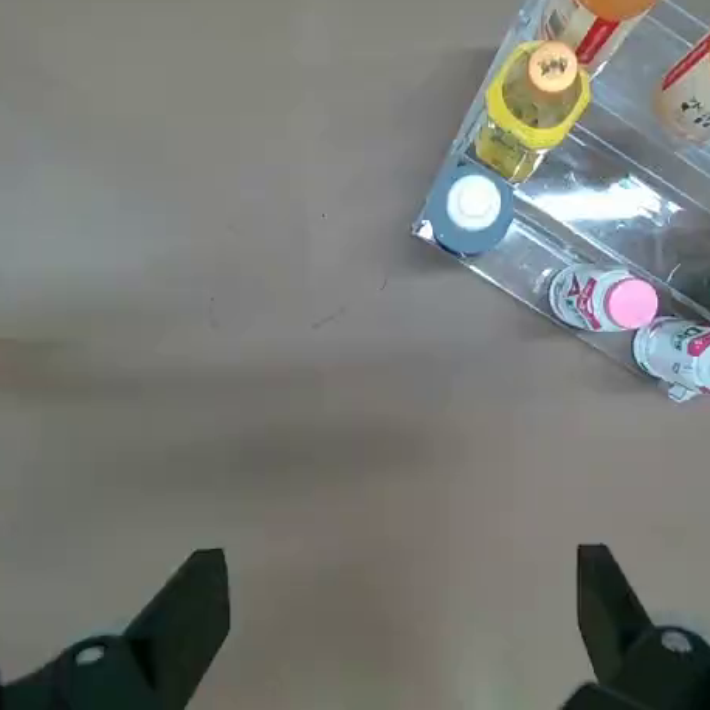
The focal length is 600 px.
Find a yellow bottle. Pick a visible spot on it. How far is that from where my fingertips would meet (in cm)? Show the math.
Where the fingertips would meet: at (407, 550), depth: about 15.6 cm
Yellow bottle: at (540, 90), depth: about 34.4 cm
Ahead = object depth - fingertip depth = 34.4 - 15.6 = 18.8 cm
Right of the fingertips: about 6.6 cm
Down from the fingertips: about -19.9 cm
Total distance = sqrt(ahead^2 + right^2 + down^2) = sqrt(18.8^2 + 6.6^2 + (-19.9)^2) = 28.2 cm
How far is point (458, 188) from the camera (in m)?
0.435
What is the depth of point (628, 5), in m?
0.343
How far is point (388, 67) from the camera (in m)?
0.633
